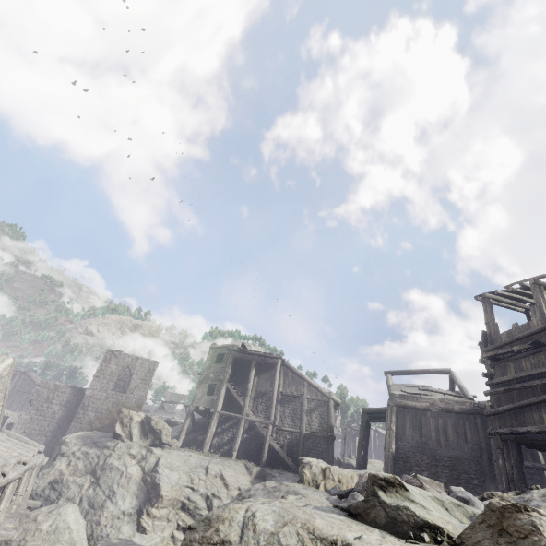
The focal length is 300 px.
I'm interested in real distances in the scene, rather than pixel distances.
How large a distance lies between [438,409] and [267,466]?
13728mm

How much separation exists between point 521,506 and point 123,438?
2358cm

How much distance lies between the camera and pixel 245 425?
2640 cm

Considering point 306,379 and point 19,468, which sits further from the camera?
point 306,379

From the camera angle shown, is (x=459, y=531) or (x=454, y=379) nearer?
(x=459, y=531)

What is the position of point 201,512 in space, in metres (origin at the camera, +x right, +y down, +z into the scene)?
(-4.08, 13.75, 17.30)

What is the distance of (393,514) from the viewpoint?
13.8ft

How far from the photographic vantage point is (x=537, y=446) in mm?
11477

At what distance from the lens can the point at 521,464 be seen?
448 inches

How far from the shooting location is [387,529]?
163 inches

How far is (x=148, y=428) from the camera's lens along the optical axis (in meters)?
21.4

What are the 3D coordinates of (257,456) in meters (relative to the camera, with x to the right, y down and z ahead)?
(-1.26, 15.49, 25.17)

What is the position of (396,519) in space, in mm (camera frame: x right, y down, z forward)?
(1715, 3432, 4147)

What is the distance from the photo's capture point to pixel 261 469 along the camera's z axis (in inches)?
857

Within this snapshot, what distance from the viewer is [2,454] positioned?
40.3ft

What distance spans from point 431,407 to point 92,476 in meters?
21.6

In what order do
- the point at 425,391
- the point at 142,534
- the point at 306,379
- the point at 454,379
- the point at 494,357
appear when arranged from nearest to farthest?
the point at 494,357
the point at 142,534
the point at 425,391
the point at 454,379
the point at 306,379

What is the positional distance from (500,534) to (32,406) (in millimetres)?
41369

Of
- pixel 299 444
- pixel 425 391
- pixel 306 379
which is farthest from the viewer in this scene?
pixel 306 379

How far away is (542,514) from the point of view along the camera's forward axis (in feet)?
9.66

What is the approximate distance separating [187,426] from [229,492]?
797cm

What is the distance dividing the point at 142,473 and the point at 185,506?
3.42 metres

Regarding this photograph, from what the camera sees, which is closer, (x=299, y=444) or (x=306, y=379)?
(x=299, y=444)
